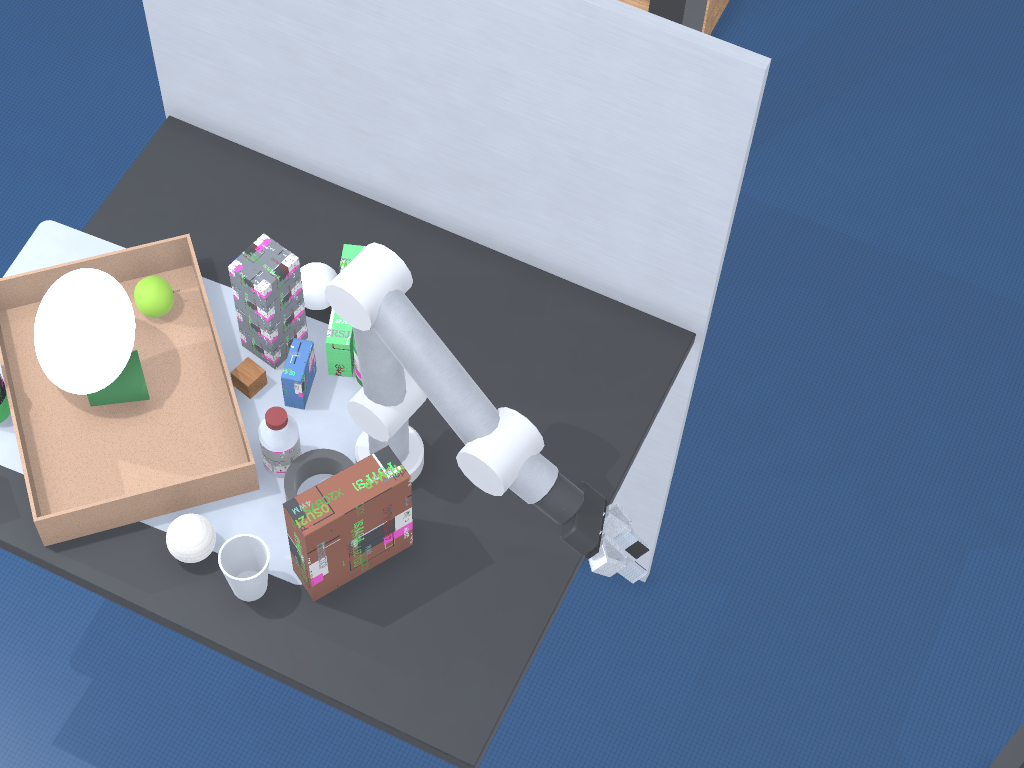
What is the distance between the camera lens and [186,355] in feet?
8.56

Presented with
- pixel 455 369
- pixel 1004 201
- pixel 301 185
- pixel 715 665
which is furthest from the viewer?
pixel 1004 201

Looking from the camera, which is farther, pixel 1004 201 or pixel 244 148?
pixel 1004 201

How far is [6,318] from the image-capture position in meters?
2.63

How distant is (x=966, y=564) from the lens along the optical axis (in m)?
3.46

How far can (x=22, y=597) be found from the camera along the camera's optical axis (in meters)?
3.35

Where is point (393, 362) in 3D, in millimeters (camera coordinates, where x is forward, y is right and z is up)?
(2282, -150, 27)

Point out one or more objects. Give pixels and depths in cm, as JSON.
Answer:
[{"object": "ball", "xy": [316, 284], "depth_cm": 260.6}]

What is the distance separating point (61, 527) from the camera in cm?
241.9

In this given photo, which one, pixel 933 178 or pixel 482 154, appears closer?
pixel 482 154

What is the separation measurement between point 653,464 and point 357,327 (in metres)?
0.98

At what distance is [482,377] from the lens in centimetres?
261.1

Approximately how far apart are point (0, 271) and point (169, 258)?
1203 mm

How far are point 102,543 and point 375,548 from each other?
37.9cm

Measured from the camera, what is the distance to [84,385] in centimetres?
250.1

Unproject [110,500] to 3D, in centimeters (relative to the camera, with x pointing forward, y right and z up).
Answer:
(240.3, -53.6, -15.6)

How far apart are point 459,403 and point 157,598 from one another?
56.0 cm

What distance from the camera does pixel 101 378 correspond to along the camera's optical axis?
249.1cm
